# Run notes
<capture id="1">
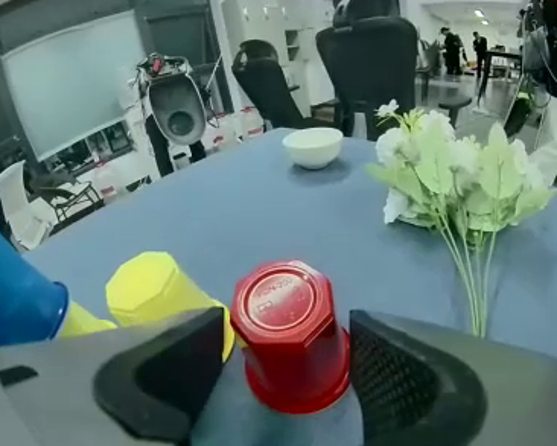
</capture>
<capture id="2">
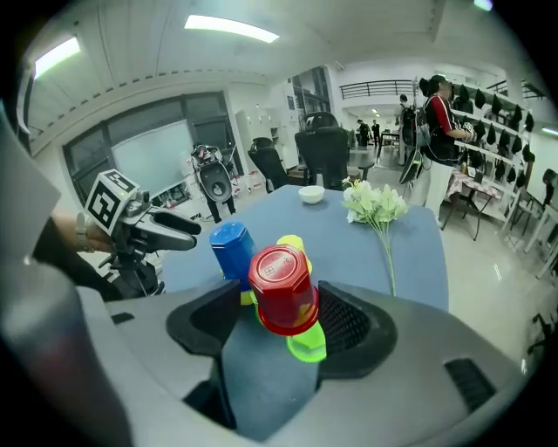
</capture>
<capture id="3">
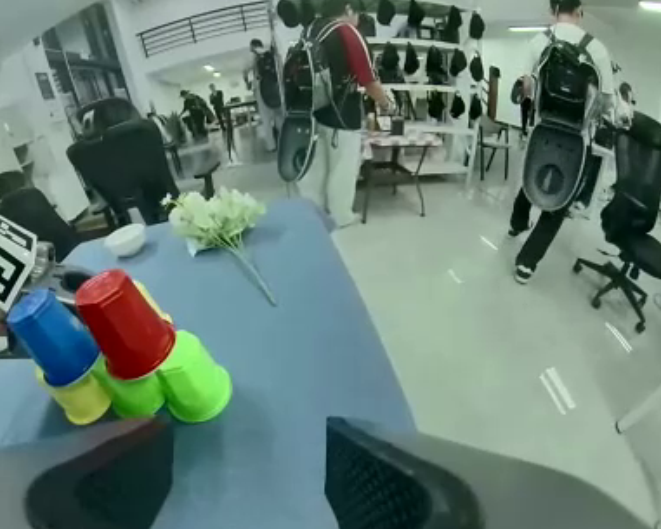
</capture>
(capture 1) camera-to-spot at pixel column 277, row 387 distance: 4.5 inches
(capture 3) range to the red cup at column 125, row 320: 5.9 inches
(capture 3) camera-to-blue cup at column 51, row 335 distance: 5.3 inches
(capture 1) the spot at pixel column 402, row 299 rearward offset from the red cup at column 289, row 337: 3.1 inches
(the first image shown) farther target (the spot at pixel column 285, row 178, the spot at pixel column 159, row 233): the spot at pixel column 285, row 178
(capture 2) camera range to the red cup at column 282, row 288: 3.2 inches
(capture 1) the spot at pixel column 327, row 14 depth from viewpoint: 115.4 inches
